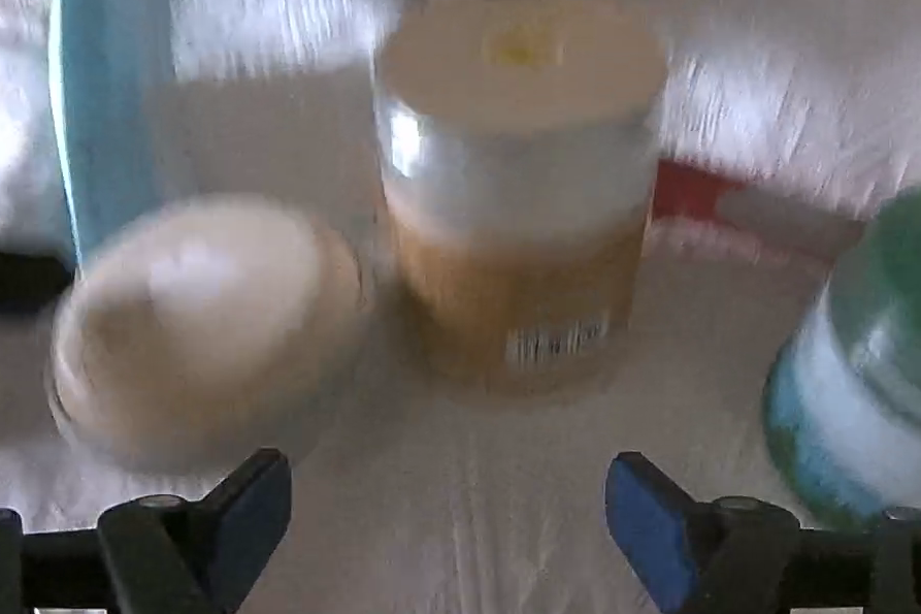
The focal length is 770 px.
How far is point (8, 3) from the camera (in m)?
0.38
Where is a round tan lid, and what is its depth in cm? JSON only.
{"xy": [528, 63], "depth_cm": 17.8}
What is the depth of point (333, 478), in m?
0.21
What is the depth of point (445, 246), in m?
0.19
